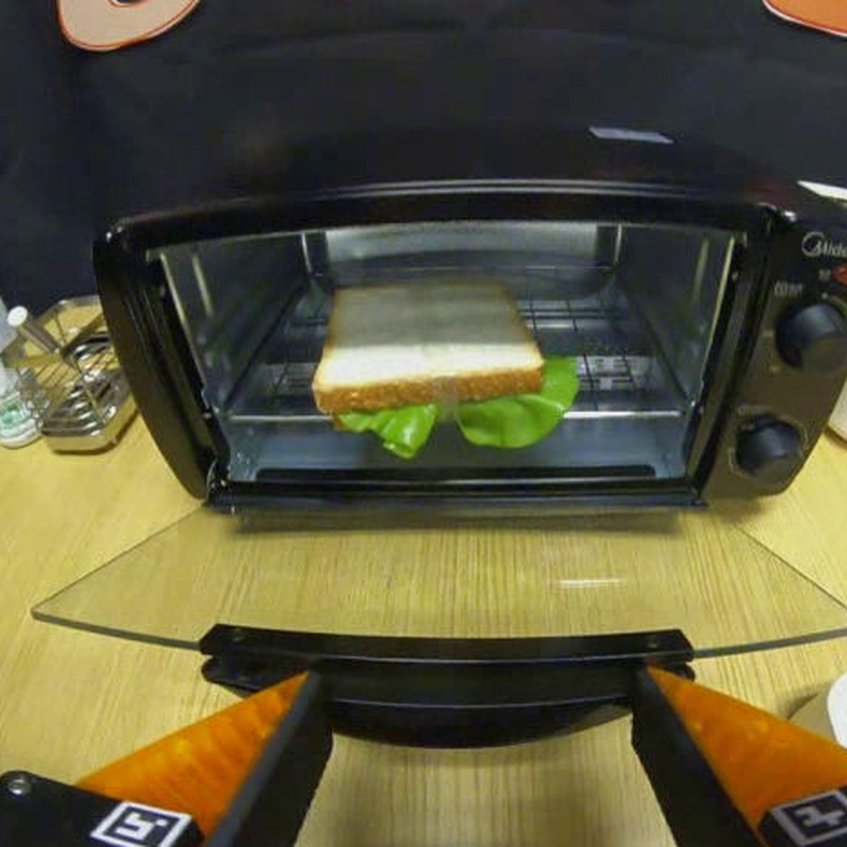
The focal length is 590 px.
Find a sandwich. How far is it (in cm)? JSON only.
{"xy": [432, 360], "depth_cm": 25.1}
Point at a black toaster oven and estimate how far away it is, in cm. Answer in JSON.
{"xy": [682, 272], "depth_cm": 27.6}
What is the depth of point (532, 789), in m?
0.196
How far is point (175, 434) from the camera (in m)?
0.262
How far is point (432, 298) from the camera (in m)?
0.305
